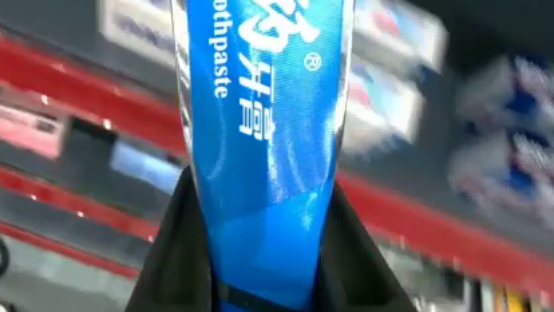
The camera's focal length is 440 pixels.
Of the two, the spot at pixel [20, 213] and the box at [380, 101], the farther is the spot at pixel [20, 213].
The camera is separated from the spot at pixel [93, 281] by 105.9 centimetres.
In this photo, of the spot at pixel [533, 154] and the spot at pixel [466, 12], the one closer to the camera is the spot at pixel [533, 154].
